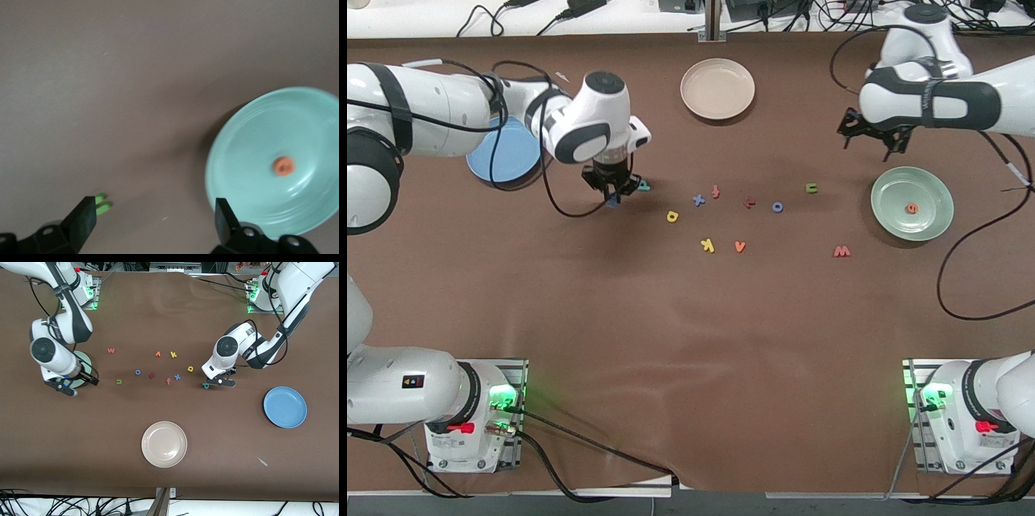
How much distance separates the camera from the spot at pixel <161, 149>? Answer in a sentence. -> The distance between the lens and the spot at pixel <161, 149> is 10.1 inches.
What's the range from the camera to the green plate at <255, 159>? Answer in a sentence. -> The distance between the lens and the green plate at <255, 159> is 10.3 inches.
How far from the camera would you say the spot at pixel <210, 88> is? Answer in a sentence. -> In camera coordinates, the spot at pixel <210, 88> has a depth of 9.6 inches.
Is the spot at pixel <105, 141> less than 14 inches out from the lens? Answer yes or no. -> Yes
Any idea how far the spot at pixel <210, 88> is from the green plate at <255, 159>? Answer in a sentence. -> A straight line from the spot at pixel <210, 88> to the green plate at <255, 159> would be 4.2 inches long.
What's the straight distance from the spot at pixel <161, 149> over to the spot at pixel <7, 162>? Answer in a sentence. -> Taking depth into account, the spot at pixel <161, 149> and the spot at pixel <7, 162> are 7.4 inches apart.
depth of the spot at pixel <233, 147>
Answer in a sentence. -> The distance from the camera to the spot at pixel <233, 147> comes out to 10.0 inches.
